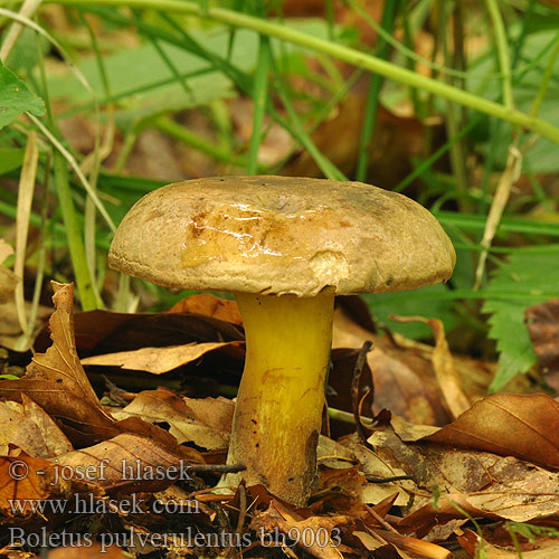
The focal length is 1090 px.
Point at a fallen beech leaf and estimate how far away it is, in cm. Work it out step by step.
Pixel: (144, 331)
Endpoints: (37, 338), (240, 329)
Apparent size = sqrt((240 - 37)**2 + (338 - 329)**2) = 203 px
Physical size ~ 5.7 cm
Depth = focal length * physical size / apparent size = 1090 * 5.7 / 203 = 30.6 cm
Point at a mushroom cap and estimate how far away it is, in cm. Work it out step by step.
Pixel: (283, 237)
Endpoints: (115, 234), (451, 244)
Apparent size = sqrt((451 - 115)**2 + (244 - 234)**2) = 336 px
Physical size ~ 7.3 cm
Depth = focal length * physical size / apparent size = 1090 * 7.3 / 336 = 23.7 cm
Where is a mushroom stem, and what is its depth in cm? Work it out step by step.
Pixel: (282, 391)
Endpoints: (275, 494), (289, 295)
Apparent size = sqrt((289 - 275)**2 + (494 - 295)**2) = 199 px
Physical size ~ 4.8 cm
Depth = focal length * physical size / apparent size = 1090 * 4.8 / 199 = 26.3 cm
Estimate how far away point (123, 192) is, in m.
0.38
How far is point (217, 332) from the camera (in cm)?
30.3
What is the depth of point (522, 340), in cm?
34.7
